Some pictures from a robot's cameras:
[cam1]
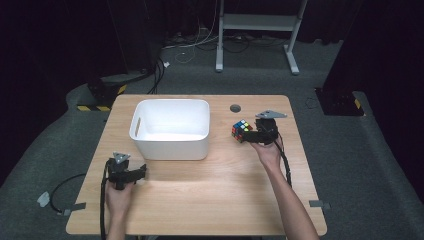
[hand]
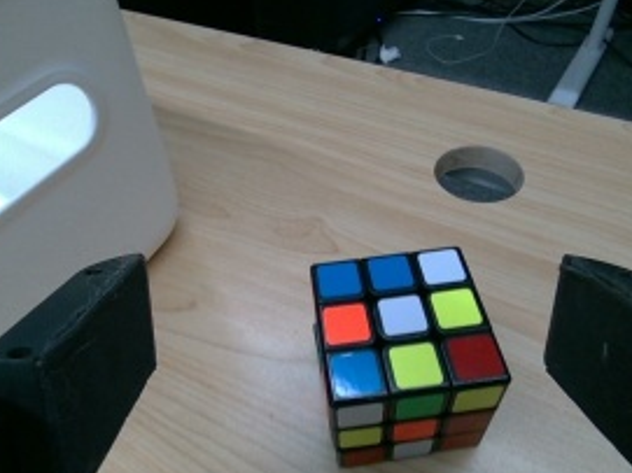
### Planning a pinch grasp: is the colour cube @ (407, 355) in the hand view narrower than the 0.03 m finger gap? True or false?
False.

